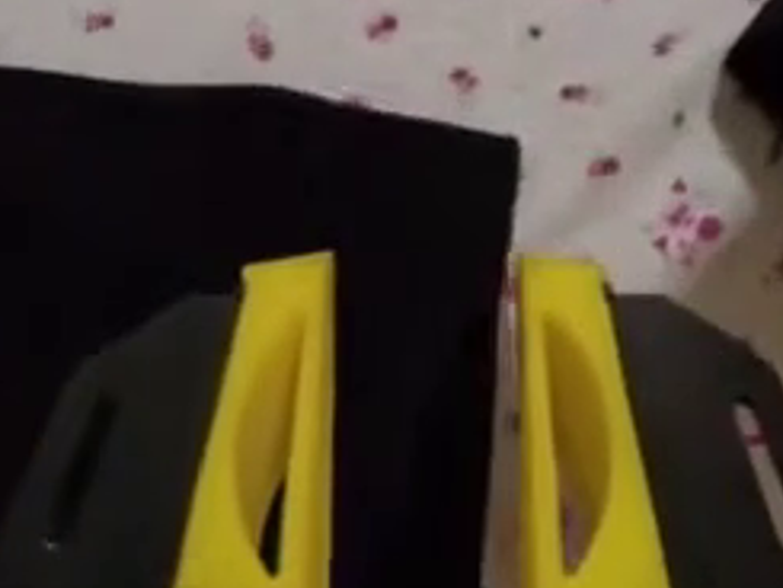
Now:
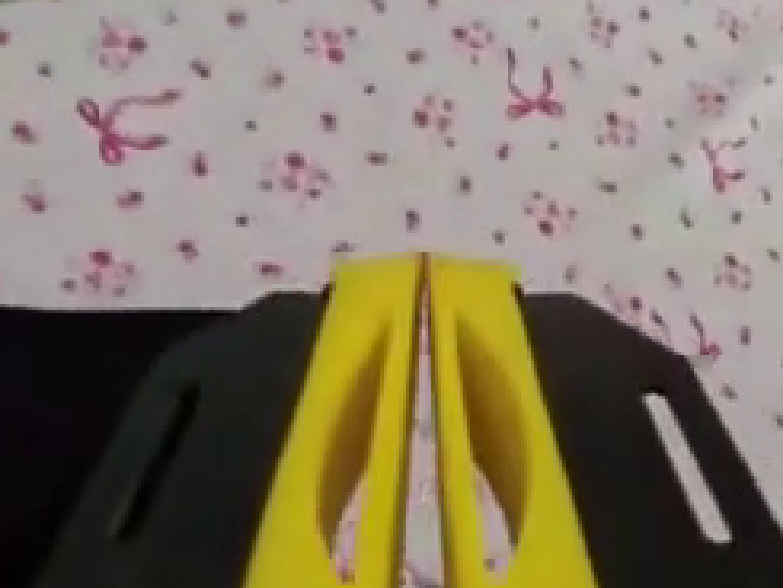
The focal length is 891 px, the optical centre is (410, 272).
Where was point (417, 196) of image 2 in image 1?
out of view
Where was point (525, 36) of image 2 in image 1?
out of view
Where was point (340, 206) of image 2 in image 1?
out of view
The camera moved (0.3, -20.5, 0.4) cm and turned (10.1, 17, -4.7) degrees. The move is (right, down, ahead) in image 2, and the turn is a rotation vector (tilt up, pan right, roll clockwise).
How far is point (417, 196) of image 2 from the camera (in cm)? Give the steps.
Same point in image 1: out of view, so can't triangulate
Estimated depth ≈ 28.6 cm
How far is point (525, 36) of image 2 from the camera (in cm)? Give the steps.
Same point in image 1: out of view, so can't triangulate
Estimated depth ≈ 32.4 cm
